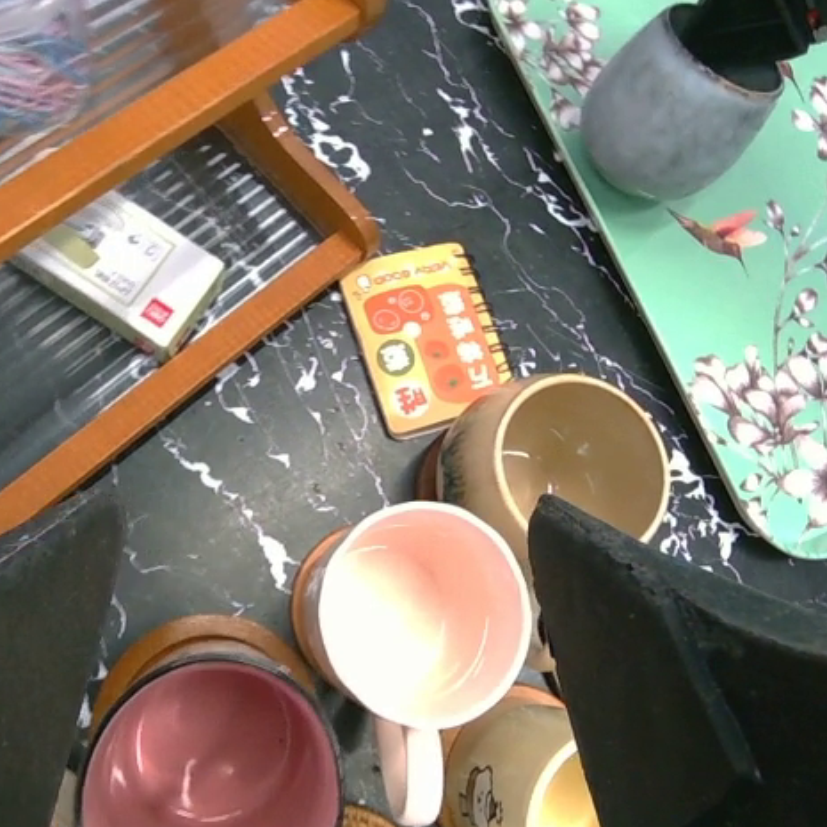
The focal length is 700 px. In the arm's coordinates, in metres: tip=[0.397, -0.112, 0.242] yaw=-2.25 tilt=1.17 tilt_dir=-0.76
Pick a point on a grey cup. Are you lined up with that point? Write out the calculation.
Grey cup: at (669, 123)
Going straight down, the gripper lands at: (249, 580)
Gap right in the picture ≈ 0.217 m
Gap up in the picture ≈ 0.244 m
Picture right, in the arm's axes = (cos(yaw), sin(yaw)) = (cos(-2.25), sin(-2.25)) = (-0.628, -0.778)
Picture up, in the arm's axes = (-sin(yaw), cos(yaw)) = (0.778, -0.628)
Move = gap right × picture right + gap up × picture up = 0.217 × (-0.628, -0.778) + 0.244 × (0.778, -0.628) = (0.054, -0.322) m
Target = tip + move = (0.397, -0.112) + (0.054, -0.322) = (0.451, -0.434) m
Distance to move = √(0.054² + (-0.322)²) = 0.326 m
Lined up (within 0.02 m)? 0.326 ≥ 0.02, so no
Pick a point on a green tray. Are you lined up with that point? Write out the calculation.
Green tray: at (772, 281)
Going straight down, the gripper lands at: (249, 580)
Gap right in the picture ≈ 0.338 m
Gap up in the picture ≈ 0.197 m
Picture right, in the arm's axes = (cos(yaw), sin(yaw)) = (cos(-2.25), sin(-2.25)) = (-0.628, -0.778)
Picture up, in the arm's axes = (-sin(yaw), cos(yaw)) = (0.778, -0.628)
Move = gap right × picture right + gap up × picture up = 0.338 × (-0.628, -0.778) + 0.197 × (0.778, -0.628) = (-0.059, -0.387) m
Target = tip + move = (0.397, -0.112) + (-0.059, -0.387) = (0.338, -0.499) m
Distance to move = √((-0.059)² + (-0.387)²) = 0.391 m
Lined up (within 0.02 m)? 0.391 ≥ 0.02, so no
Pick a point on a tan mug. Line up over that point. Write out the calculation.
Tan mug: at (514, 776)
Going straight down, the gripper lands at: (249, 580)
Gap right in the picture ≈ 0.104 m
Gap up in the picture ≈ -0.082 m
Picture right, in the arm's axes = (cos(yaw), sin(yaw)) = (cos(-2.25), sin(-2.25)) = (-0.628, -0.778)
Picture up, in the arm's axes = (-sin(yaw), cos(yaw)) = (0.778, -0.628)
Move = gap right × picture right + gap up × picture up = 0.104 × (-0.628, -0.778) + (-0.082) × (0.778, -0.628) = (-0.129, -0.029) m
Target = tip + move = (0.397, -0.112) + (-0.129, -0.029) = (0.268, -0.141) m
Distance to move = √((-0.129)² + (-0.029)²) = 0.132 m
Lined up before the move (within 0.02 m)? 0.132 ≥ 0.02, so no
